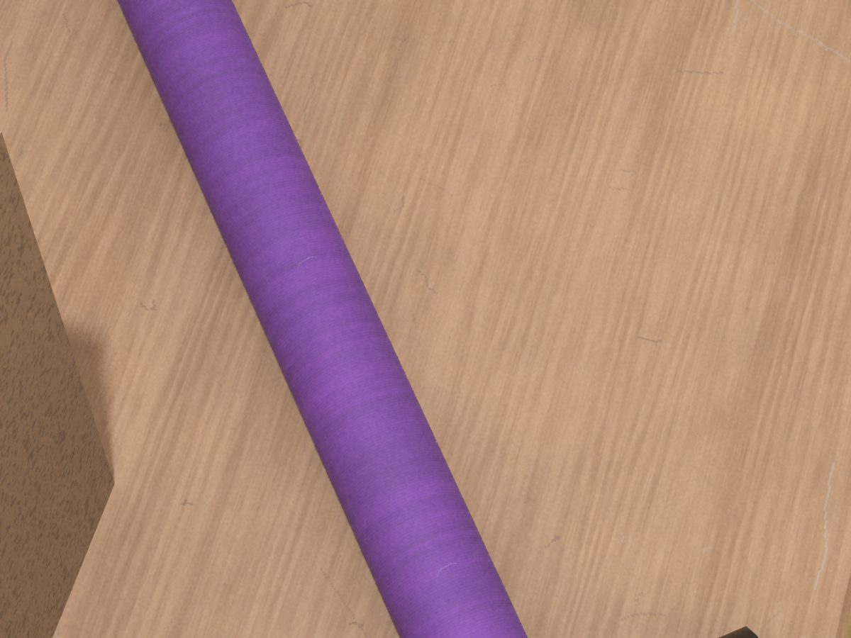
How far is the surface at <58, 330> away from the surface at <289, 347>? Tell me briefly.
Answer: Best guess: 8.6 cm.
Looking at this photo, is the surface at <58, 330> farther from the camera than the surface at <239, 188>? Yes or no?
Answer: no
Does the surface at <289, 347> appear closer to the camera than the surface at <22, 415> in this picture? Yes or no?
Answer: no
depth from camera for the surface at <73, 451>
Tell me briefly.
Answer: It's 51.0 cm away.
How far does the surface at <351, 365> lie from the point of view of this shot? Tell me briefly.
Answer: It's 54.1 cm away.
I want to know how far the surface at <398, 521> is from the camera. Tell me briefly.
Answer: It's 52.7 cm away.
